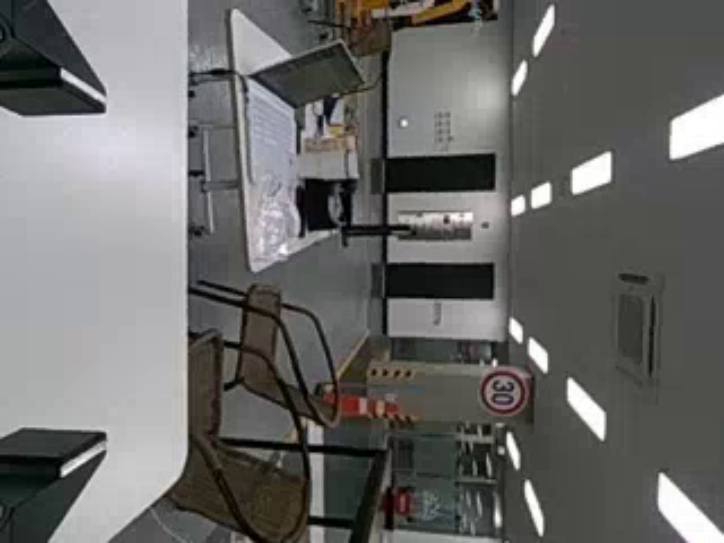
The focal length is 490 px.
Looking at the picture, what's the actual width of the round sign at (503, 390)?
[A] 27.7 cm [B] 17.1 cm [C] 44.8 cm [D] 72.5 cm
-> [C]
